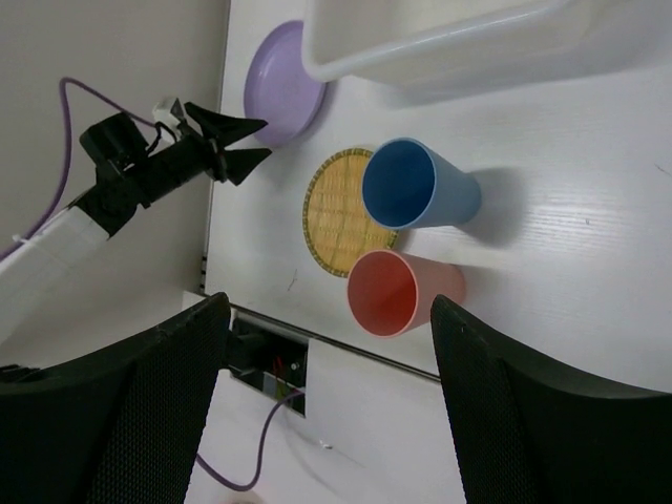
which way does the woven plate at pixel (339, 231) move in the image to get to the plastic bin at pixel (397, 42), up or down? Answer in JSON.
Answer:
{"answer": "up"}
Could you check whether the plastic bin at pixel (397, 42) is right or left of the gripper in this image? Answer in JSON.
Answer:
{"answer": "right"}
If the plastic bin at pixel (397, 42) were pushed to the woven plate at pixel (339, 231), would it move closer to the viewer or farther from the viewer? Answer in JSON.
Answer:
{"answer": "farther"}
